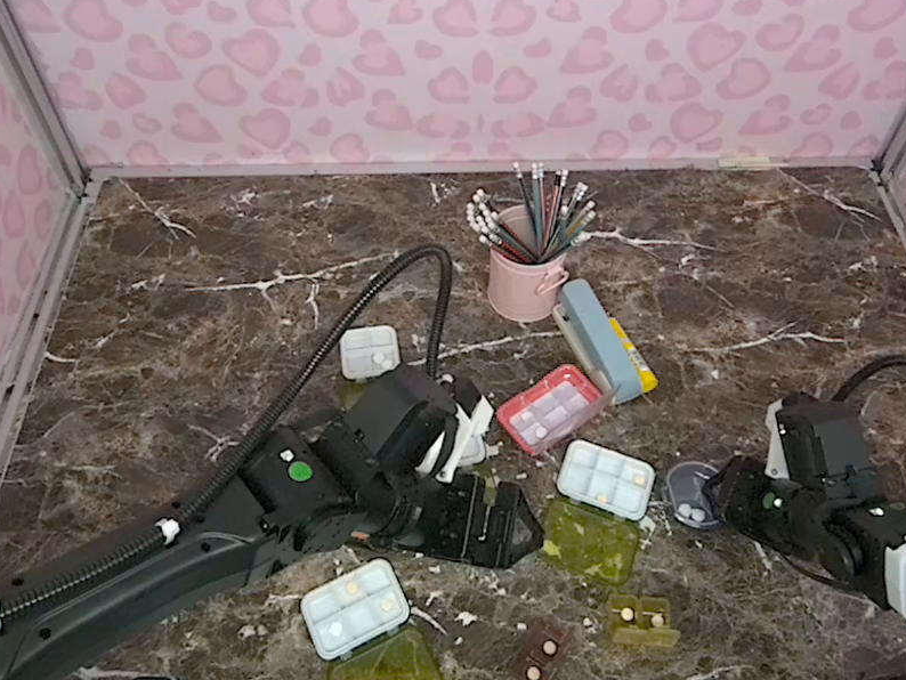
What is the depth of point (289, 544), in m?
0.54
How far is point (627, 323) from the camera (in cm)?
106.3
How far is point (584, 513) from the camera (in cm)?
90.5
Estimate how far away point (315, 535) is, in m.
0.55
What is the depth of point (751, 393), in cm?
100.4
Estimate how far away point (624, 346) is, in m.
1.00
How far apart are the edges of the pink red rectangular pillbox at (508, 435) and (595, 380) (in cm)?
12.1
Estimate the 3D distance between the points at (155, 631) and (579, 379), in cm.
51.8
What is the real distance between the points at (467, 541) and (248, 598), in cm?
32.3
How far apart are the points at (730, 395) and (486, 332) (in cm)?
29.7
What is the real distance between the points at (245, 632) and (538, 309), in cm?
48.3
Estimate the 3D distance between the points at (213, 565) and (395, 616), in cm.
38.6
